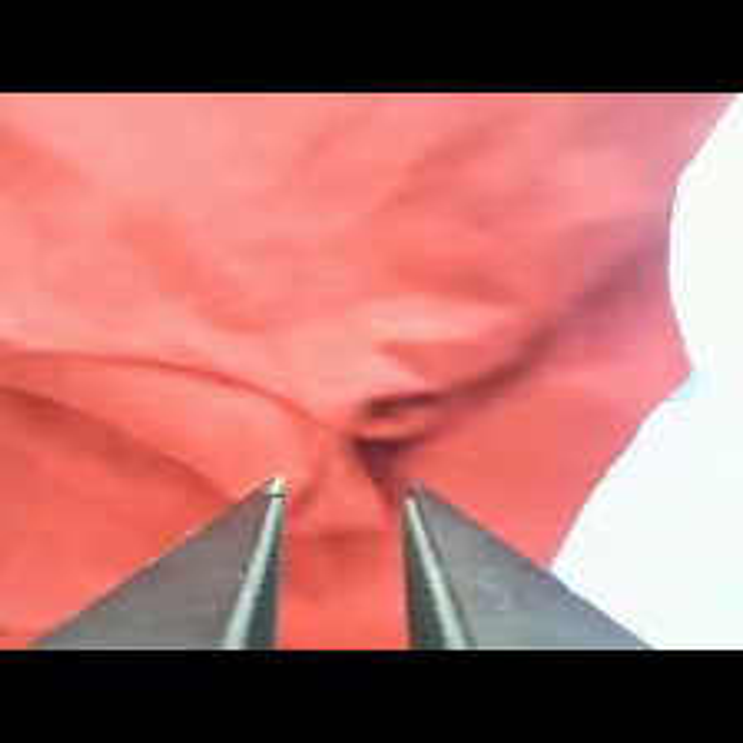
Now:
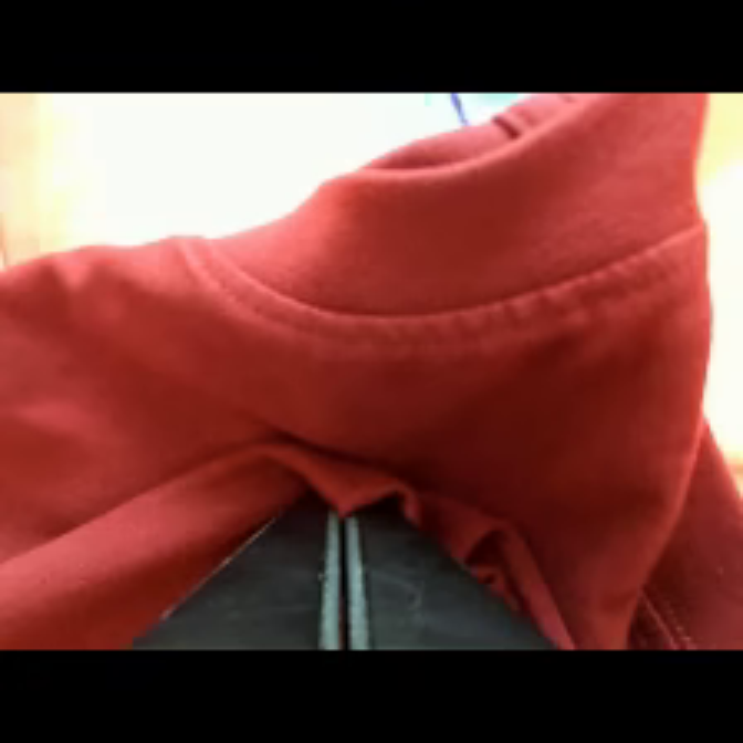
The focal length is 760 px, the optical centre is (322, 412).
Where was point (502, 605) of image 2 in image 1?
on the gripper
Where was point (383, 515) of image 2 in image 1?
on the gripper
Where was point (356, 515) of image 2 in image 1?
on the gripper
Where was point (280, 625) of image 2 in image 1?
on the gripper
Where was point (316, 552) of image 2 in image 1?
on the gripper
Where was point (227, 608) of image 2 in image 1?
on the gripper
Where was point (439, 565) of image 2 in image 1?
on the gripper
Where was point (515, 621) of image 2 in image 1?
on the gripper
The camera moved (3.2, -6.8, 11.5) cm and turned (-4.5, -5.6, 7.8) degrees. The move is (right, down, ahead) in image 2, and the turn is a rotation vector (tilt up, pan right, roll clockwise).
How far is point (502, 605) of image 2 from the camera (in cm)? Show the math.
Same point in image 1: it moves with the camera, so can't triangulate
Depth: about 10.3 cm
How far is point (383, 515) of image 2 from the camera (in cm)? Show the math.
Same point in image 1: it moves with the camera, so can't triangulate
Depth: about 13.7 cm
